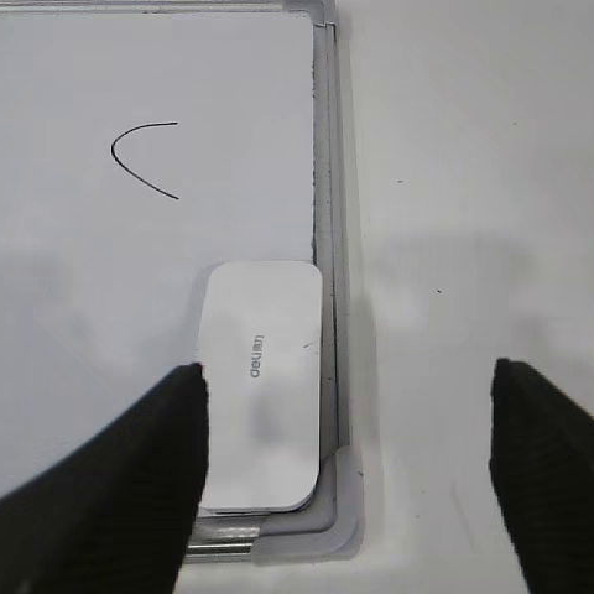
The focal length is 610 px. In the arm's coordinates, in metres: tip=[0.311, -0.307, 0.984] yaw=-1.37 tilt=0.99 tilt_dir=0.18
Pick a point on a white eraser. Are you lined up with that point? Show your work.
White eraser: pixel (259, 385)
Going straight down, the gripper lands at: (329, 547)
Error right in the image: about -0.034 m
Error up in the image: about 0.068 m
Image right, in the arm's axes = (cos(yaw), sin(yaw)) = (cos(-1.37), sin(-1.37)) = (0.199, -0.980)
Image up, in the arm's axes = (-sin(yaw), cos(yaw)) = (0.980, 0.199)
Move = error right * image right + error up * image up = -0.034 * (0.199, -0.980) + 0.068 * (0.980, 0.199) = (0.060, 0.047) m
Target = tip + move = (0.311, -0.307) + (0.060, 0.047) = (0.371, -0.260) m
Length of the move = sqrt(0.060^2 + 0.047^2) = 0.076 m
Lined up (within 0.02 m)? 0.076 >= 0.02, so no
